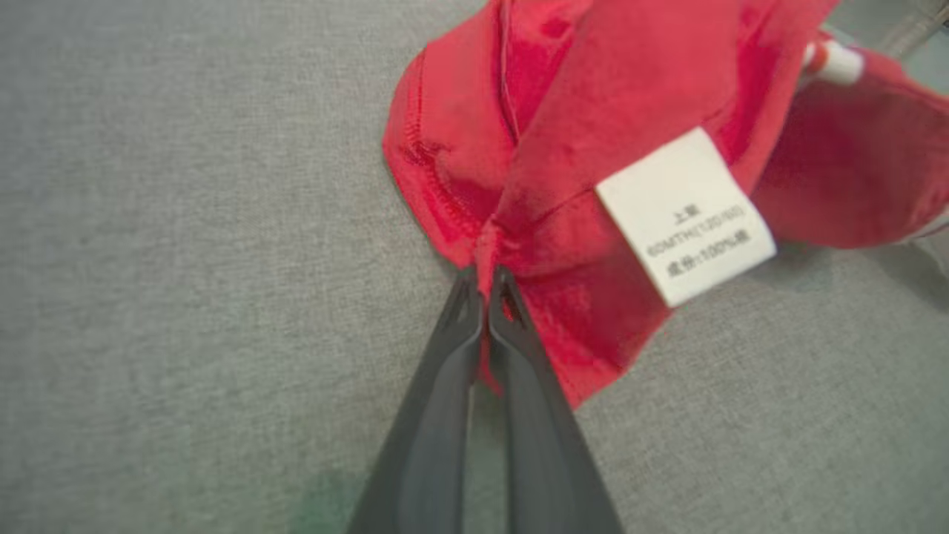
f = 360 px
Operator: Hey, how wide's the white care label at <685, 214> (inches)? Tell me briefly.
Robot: Close to 1.0 in.
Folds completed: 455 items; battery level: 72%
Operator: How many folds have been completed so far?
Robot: 455 items
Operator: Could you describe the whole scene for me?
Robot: A dark two-fingered gripper is pinching a piece of bunched-up red fabric with stitched seams. A white tag with printed text sticks out from the fabric, and everything lies over a plain grey, woven-looking surface.
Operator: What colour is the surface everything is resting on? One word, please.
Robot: Grey
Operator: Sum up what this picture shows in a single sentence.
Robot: A gripper holds the edge of a crumpled red cloth item with a white printed tag, over a grey fabric-like surface.
